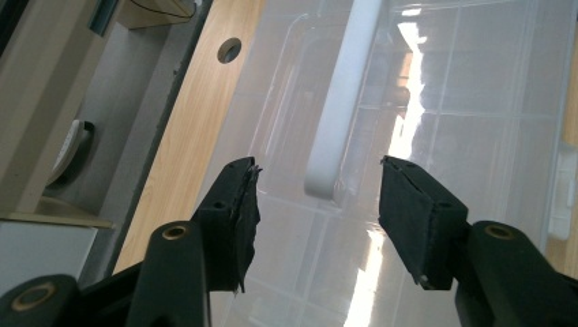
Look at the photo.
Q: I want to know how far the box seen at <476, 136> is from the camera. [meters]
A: 0.292 meters.
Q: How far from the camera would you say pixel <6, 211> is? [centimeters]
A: 106.2 centimeters.
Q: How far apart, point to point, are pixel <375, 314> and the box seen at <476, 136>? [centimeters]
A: 20.1 centimeters.
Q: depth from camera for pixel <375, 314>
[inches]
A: 11.3 inches.
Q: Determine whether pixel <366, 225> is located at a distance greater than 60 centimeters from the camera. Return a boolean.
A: False
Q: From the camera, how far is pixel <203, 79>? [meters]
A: 0.500 meters.
